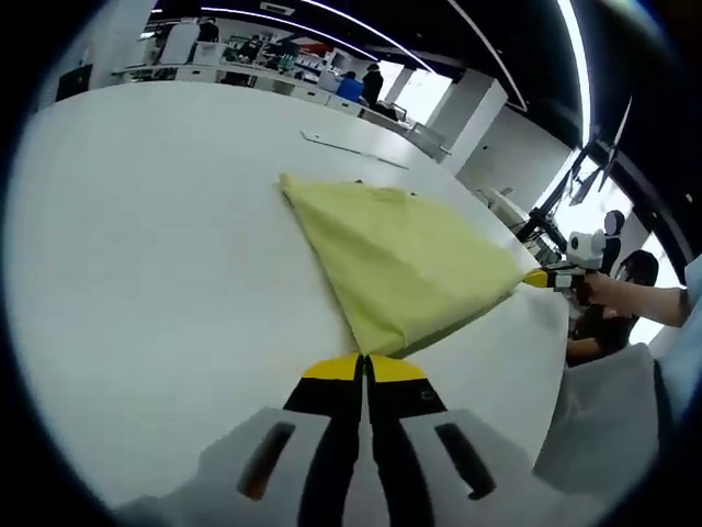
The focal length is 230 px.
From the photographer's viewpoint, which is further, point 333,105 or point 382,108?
point 382,108

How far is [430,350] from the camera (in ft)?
0.535

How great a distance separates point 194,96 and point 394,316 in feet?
2.319

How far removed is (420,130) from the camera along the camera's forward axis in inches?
102.93

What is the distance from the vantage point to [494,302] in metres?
0.264

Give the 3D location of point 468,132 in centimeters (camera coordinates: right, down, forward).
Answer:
(202.8, -237.3, 356.5)

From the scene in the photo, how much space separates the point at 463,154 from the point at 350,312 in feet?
15.765

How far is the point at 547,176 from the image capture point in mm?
3297

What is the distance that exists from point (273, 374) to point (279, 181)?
0.207m

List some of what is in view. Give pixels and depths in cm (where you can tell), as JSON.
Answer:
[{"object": "white table", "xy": [154, 276]}, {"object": "pale yellow garment", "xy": [402, 264], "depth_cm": 18.9}]

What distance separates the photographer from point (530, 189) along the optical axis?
11.891 ft

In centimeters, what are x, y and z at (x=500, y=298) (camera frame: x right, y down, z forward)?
(20.1, 5.8, 28.8)

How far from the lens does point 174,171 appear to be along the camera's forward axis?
169mm

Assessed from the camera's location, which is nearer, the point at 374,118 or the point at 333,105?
the point at 333,105

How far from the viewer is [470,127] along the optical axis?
349.5cm

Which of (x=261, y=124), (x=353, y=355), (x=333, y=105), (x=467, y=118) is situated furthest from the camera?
(x=467, y=118)

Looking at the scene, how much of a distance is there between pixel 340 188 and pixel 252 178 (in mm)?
105

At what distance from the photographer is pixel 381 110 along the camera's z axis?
8.139 ft
